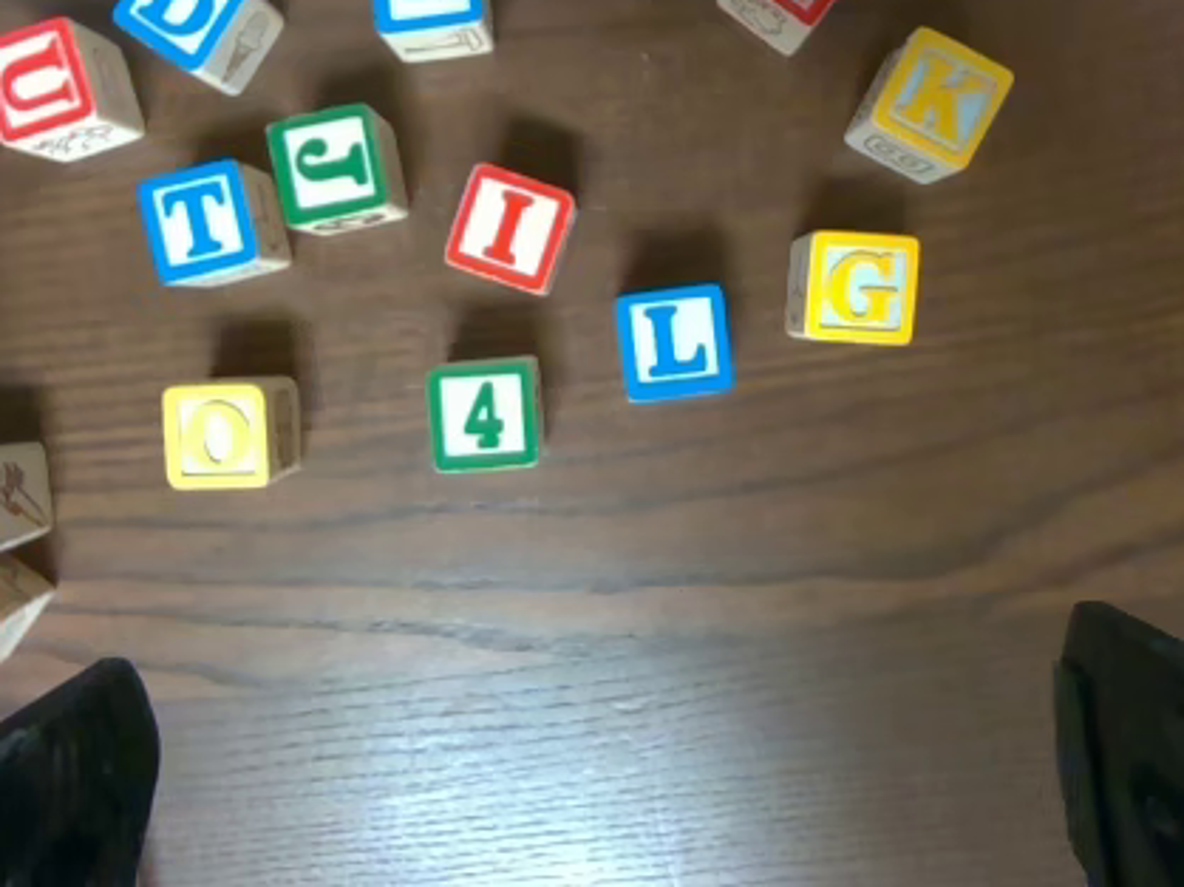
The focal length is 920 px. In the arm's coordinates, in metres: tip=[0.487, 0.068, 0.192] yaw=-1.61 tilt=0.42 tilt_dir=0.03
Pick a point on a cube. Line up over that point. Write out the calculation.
Cube: pixel (938, 92)
Where the gripper would land: (596, 478)
Gap right in the image ≈ 0.094 m
Gap up in the image ≈ 0.112 m
Image right, in the arm's axes = (cos(yaw), sin(yaw)) = (cos(-1.61), sin(-1.61)) = (-0.039, -0.999)
Image up, in the arm's axes = (-sin(yaw), cos(yaw)) = (0.999, -0.039)
Move = gap right * image right + gap up * image up = 0.094 * (-0.039, -0.999) + 0.112 * (0.999, -0.039) = (0.108, -0.098) m
New position = tip + move = (0.487, 0.068) + (0.108, -0.098) = (0.595, -0.030) m
Length of the move = sqrt(0.108^2 + (-0.098)^2) = 0.146 m
Lined up already (within 0.02 m)? 0.146 >= 0.02, so no
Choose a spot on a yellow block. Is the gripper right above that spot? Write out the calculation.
Yellow block: pixel (862, 264)
Where the gripper would land: (596, 478)
Gap right in the image ≈ 0.075 m
Gap up in the image ≈ 0.065 m
Image right, in the arm's axes = (cos(yaw), sin(yaw)) = (cos(-1.61), sin(-1.61)) = (-0.039, -0.999)
Image up, in the arm's axes = (-sin(yaw), cos(yaw)) = (0.999, -0.039)
Move = gap right * image right + gap up * image up = 0.075 * (-0.039, -0.999) + 0.065 * (0.999, -0.039) = (0.062, -0.077) m
New position = tip + move = (0.487, 0.068) + (0.062, -0.077) = (0.549, -0.009) m
Length of the move = sqrt(0.062^2 + (-0.077)^2) = 0.099 m
Lined up (within 0.02 m)? 0.099 >= 0.02, so no
